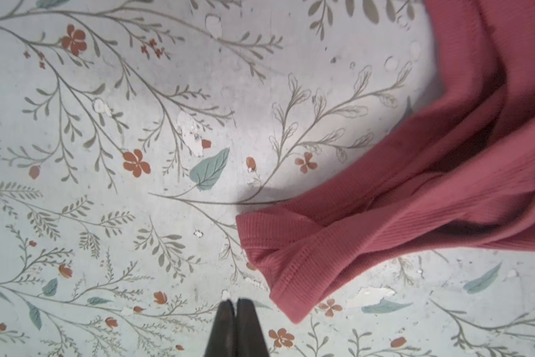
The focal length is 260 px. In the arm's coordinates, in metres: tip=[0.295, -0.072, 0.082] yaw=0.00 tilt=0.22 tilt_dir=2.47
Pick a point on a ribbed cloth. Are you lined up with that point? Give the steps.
Ribbed cloth: at (506, 168)
Going straight down, the gripper lands at: (259, 215)
Offset right in the image ≈ 0.114 m
Offset up in the image ≈ 0.038 m
Image right, in the arm's axes = (cos(yaw), sin(yaw)) = (cos(0.00), sin(0.00)) = (1.000, 0.000)
Image up, in the arm's axes = (-sin(yaw), cos(yaw)) = (0.000, 1.000)
Move = offset right × image right + offset up × image up = 0.114 × (1.000, 0.000) + 0.038 × (0.000, 1.000) = (0.114, 0.038) m
New position = tip + move = (0.295, -0.072) + (0.114, 0.038) = (0.409, -0.034) m
Length of the move = √(0.114² + 0.038²) = 0.120 m
Lined up (within 0.02 m)? 0.120 ≥ 0.02, so no
